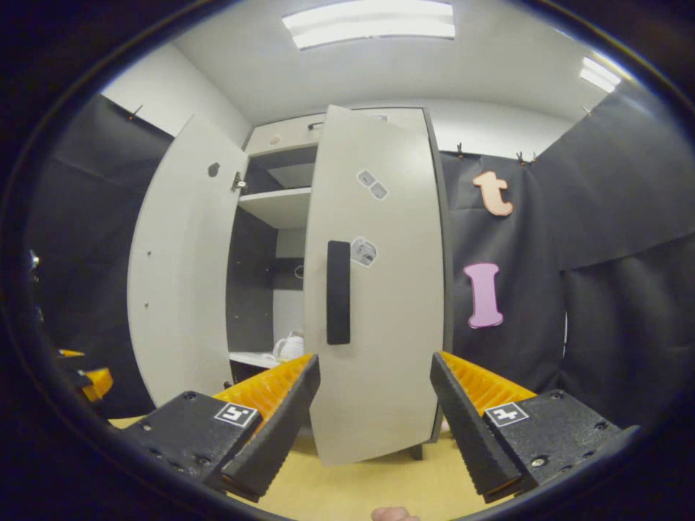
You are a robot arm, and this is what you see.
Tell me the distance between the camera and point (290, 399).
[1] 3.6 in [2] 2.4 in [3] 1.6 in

1

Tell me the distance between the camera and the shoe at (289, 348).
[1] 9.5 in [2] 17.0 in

2

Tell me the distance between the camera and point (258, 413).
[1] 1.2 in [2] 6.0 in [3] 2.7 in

3

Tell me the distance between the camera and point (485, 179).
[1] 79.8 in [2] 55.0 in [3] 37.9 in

3

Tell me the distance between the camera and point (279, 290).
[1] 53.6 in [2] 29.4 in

2

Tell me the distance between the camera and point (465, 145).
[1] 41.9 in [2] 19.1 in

1

